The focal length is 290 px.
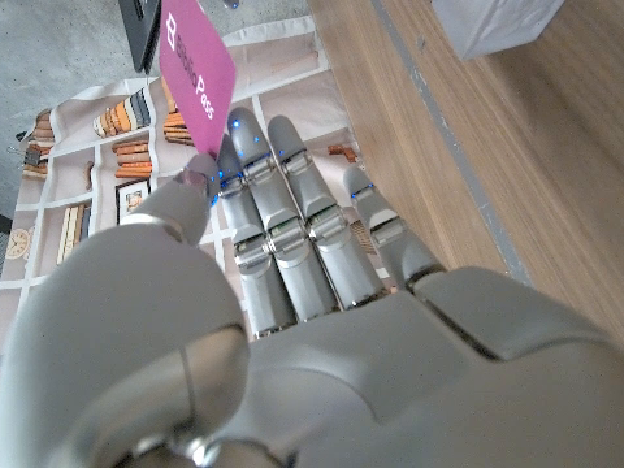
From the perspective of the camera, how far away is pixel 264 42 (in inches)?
31.23

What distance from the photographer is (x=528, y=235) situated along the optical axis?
10.05 inches

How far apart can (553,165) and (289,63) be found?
2.348 ft

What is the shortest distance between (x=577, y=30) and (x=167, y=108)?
83.0cm

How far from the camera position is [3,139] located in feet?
3.030

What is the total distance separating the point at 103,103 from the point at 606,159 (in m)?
1.009

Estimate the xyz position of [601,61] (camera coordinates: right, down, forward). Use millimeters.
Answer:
(159, -88, 182)

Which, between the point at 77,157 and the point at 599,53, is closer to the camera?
the point at 599,53

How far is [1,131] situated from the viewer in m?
0.903

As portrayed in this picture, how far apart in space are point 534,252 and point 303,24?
80.8 cm

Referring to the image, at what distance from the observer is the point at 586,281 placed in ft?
0.710

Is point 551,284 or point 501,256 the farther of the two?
point 501,256

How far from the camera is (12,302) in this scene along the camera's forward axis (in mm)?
558

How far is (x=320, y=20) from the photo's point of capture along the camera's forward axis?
73.5 cm

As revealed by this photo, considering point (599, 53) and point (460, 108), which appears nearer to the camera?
point (599, 53)

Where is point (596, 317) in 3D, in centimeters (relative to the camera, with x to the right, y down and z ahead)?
(18.9, 5.2, 21.6)

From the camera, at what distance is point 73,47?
770mm

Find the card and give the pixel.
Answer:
(195, 72)
